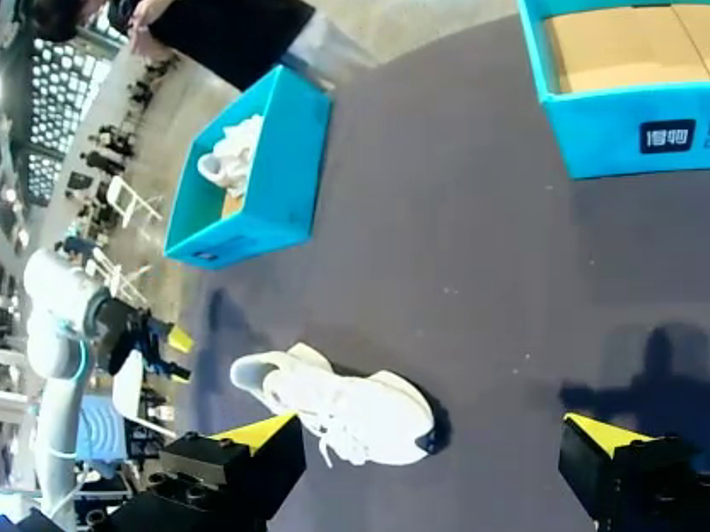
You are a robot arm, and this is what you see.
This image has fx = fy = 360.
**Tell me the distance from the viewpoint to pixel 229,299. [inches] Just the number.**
29.4

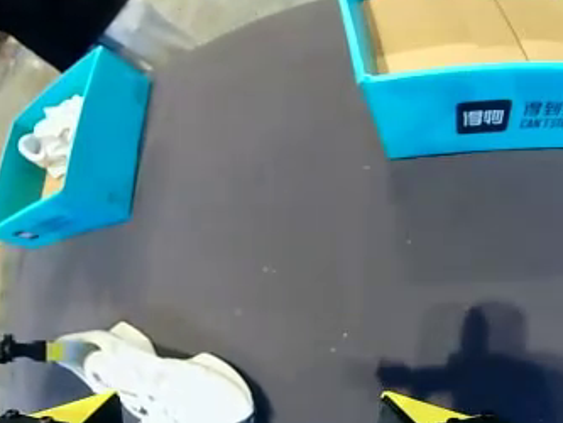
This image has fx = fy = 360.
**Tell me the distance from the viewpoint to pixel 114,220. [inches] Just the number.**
21.9

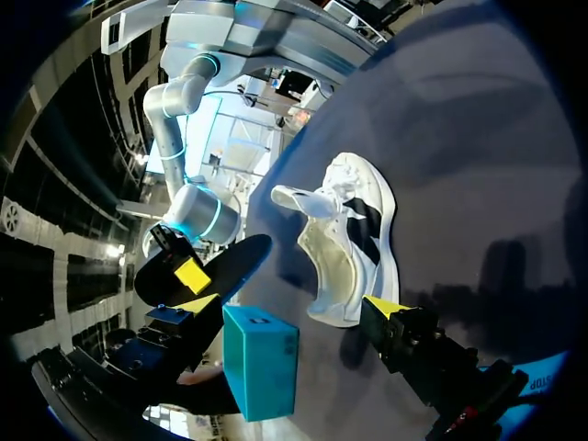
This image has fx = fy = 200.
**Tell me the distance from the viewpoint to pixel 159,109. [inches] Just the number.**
15.7

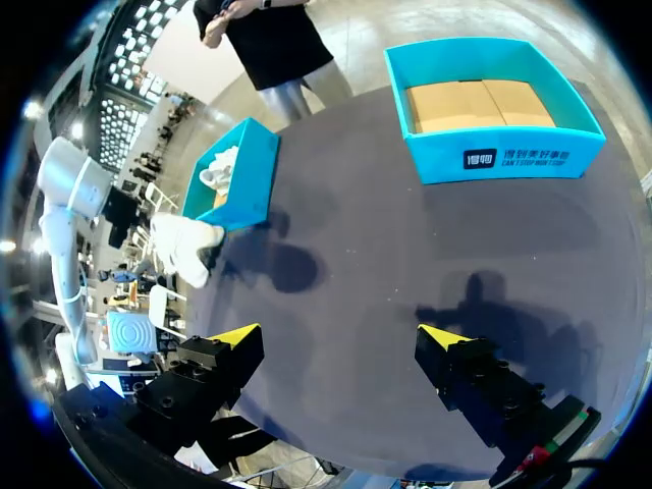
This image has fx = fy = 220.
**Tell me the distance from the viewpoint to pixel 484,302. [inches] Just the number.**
11.2

